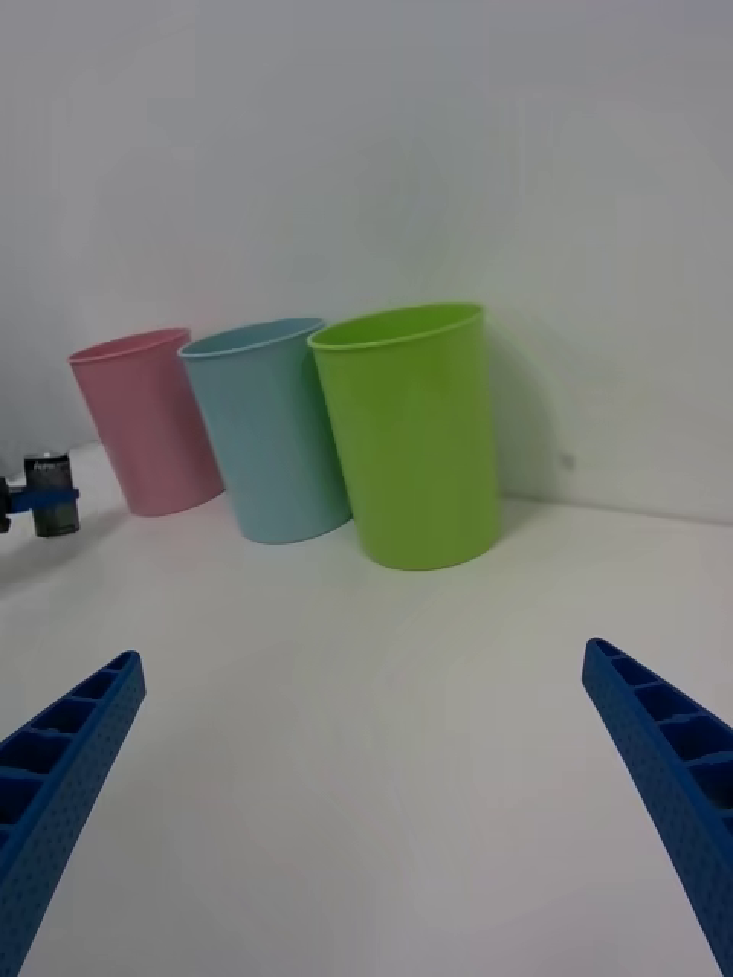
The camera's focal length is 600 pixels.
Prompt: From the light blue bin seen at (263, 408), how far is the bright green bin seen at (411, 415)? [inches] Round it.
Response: Approx. 7 in

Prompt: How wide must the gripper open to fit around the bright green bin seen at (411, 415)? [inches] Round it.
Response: Approx. 5 in

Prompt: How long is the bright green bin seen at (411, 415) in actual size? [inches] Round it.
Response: Approx. 10 in

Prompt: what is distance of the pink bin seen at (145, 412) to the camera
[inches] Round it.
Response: Approx. 29 in

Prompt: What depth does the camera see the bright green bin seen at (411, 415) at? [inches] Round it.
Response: Approx. 19 in

